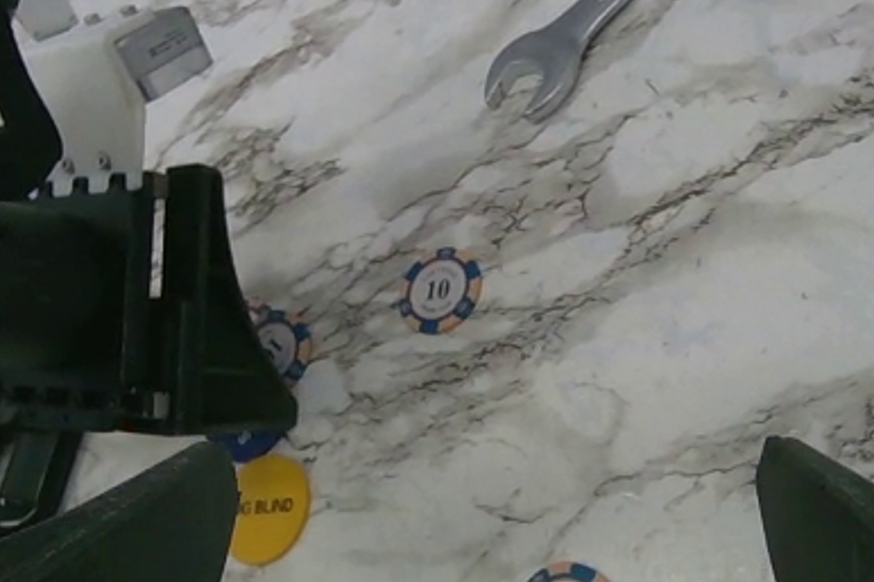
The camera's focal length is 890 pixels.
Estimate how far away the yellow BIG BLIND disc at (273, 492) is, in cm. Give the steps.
True span: about 4.6 cm
Edges: (267, 561), (277, 455)
Span in the image = sqrt((277 - 267)^2 + (561 - 455)^2) = 106 px
Distance from the camera = focal length * true span / span in the image = 890 * 4.6 / 106 = 38.6 cm
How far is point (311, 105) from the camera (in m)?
0.472
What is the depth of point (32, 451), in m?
0.444
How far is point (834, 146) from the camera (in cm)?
33.1
